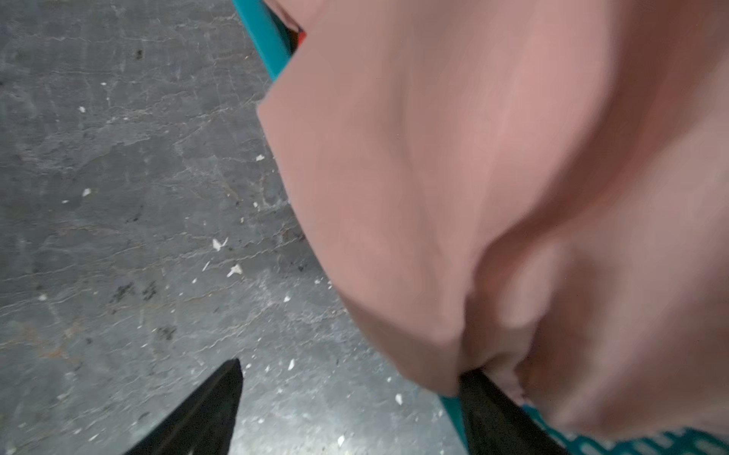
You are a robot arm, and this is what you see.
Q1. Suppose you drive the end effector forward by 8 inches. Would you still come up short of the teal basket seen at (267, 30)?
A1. Nope

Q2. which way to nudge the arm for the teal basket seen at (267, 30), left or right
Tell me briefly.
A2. Left.

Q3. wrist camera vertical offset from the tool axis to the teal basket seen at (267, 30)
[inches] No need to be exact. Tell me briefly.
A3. Moving 4 inches up aligns it.

